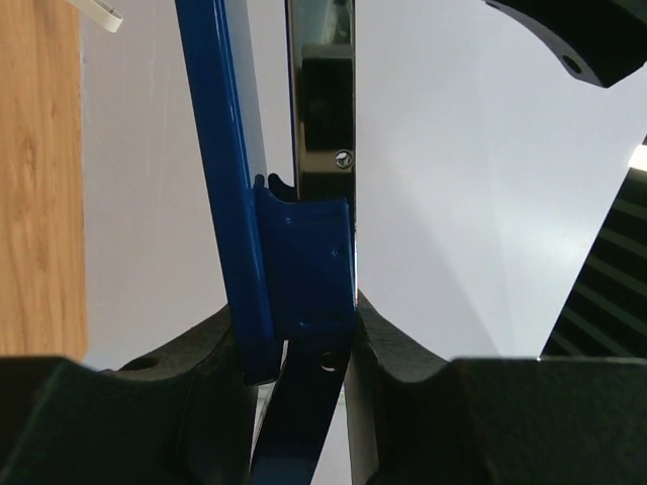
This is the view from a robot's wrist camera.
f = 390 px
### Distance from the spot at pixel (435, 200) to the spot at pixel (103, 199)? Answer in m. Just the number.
0.507

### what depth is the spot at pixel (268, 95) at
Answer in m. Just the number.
0.541

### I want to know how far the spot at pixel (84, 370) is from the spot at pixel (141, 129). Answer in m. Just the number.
0.561

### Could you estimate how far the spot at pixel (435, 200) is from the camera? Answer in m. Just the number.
0.649

